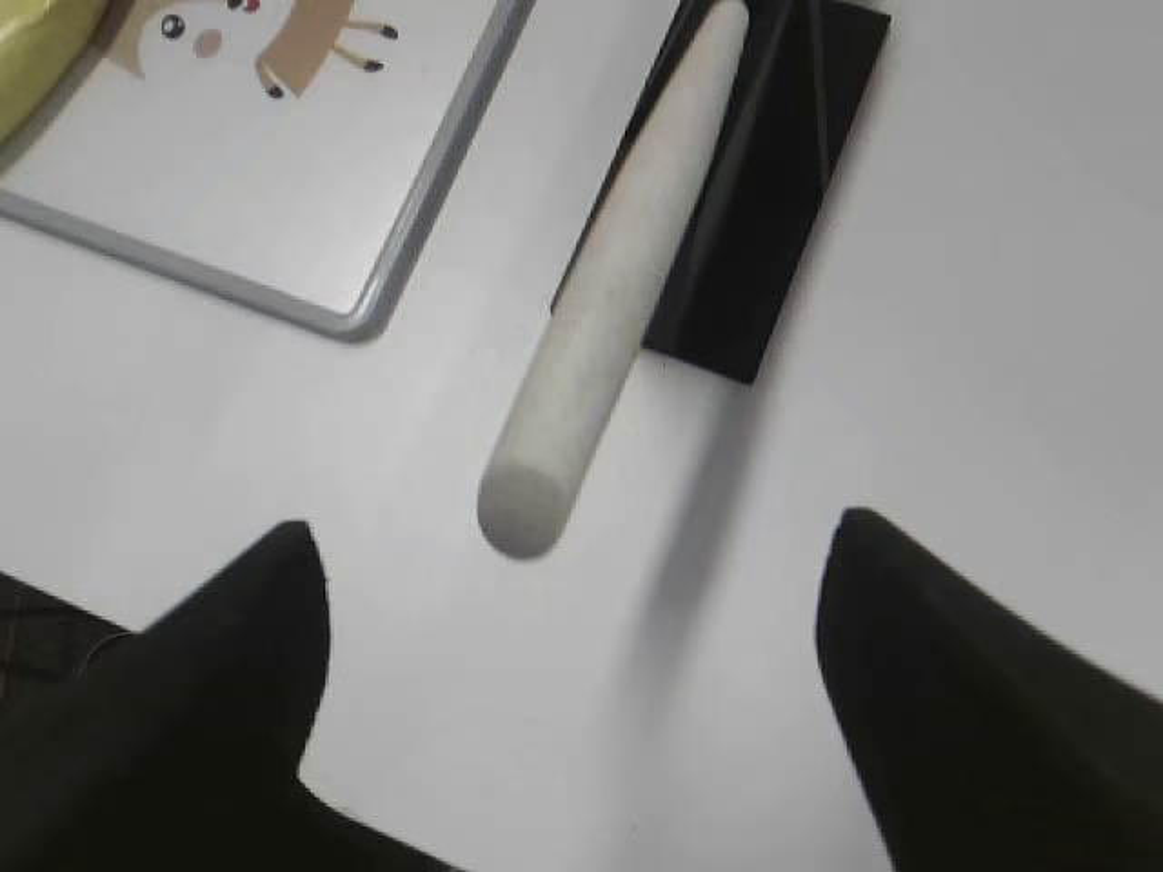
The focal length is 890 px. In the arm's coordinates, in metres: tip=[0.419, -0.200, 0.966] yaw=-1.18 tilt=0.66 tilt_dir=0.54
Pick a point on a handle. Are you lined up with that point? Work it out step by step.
Handle: pixel (578, 371)
Spot straight below the gripper: (627, 596)
Error right in the picture ≈ -0.003 m
Error up in the picture ≈ 0.039 m
Picture right, in the arm's axes = (cos(yaw), sin(yaw)) = (cos(-1.18), sin(-1.18)) = (0.381, -0.925)
Picture up, in the arm's axes = (-sin(yaw), cos(yaw)) = (0.925, 0.381)
Move = error right × picture right + error up × picture up = -0.003 × (0.381, -0.925) + 0.039 × (0.925, 0.381) = (0.035, 0.018) m
Target = tip + move = (0.419, -0.200) + (0.035, 0.018) = (0.454, -0.182) m
Distance to move = √(0.035² + 0.018²) = 0.039 m
Lined up (within 0.02 m)? 0.039 ≥ 0.02, so no
